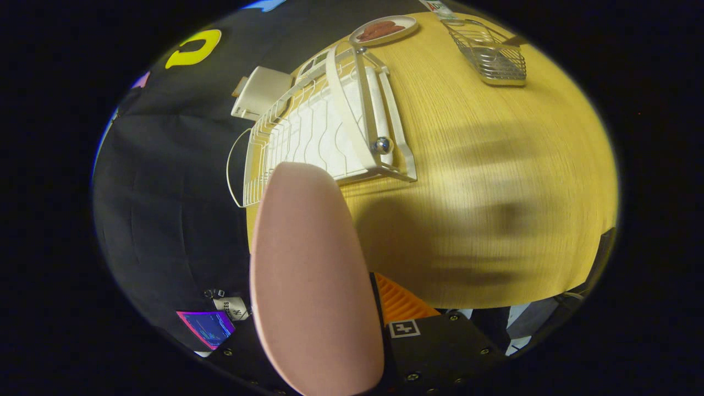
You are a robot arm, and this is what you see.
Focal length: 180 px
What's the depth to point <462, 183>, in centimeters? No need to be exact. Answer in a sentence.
The estimated depth of point <462, 183> from the camera is 17 centimeters.
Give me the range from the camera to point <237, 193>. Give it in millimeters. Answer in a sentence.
The distance from the camera to point <237, 193> is 861 millimeters.
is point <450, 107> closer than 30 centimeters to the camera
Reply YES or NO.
YES
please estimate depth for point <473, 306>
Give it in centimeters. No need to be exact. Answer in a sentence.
The range from the camera to point <473, 306> is 14 centimeters.
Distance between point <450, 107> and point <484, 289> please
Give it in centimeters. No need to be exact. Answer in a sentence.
The Euclidean distance from point <450, 107> to point <484, 289> measures 25 centimeters.
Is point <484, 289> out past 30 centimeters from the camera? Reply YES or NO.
NO
